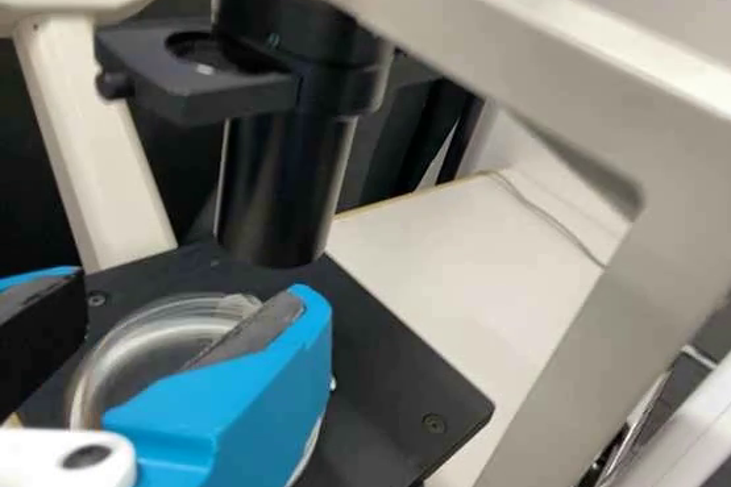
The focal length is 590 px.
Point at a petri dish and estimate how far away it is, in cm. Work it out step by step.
Pixel: (146, 337)
Opposite edges: (66, 406), (220, 293)
Size in pixels = √((220 − 66)² + (406 − 293)²) = 191 px
Physical size ≈ 8.7 cm
Depth = focal length × physical size ÷ size in pixels = 590 × 8.7 ÷ 191 = 26.9 cm
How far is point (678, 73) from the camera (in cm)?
12.0
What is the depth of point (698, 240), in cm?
11.6
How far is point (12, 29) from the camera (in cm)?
31.6
